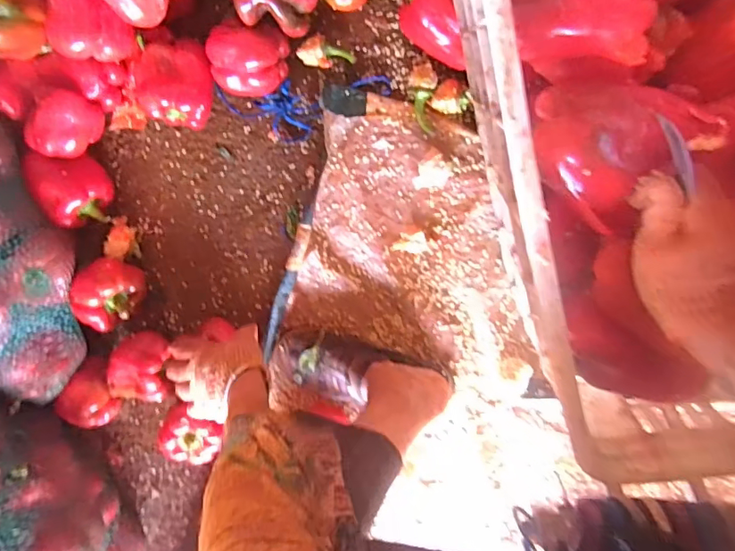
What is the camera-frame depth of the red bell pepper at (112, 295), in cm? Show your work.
Opposite edges: (68, 295), (145, 295)
Physical size across the view ≈ 10.6 cm
Apparent size = 145 − 68 = 77 px
Focal length ≈ 510 px
Depth = focal length × physical size / apparent size = 510 × 10.6 / 77 = 70.2 cm
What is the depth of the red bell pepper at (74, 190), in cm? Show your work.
Opposite edges: (29, 189), (115, 189)
Physical size across the view ≈ 11.9 cm
Apparent size = 115 − 29 = 86 px
Depth = focal length × physical size / apparent size = 510 × 11.9 / 86 = 70.6 cm
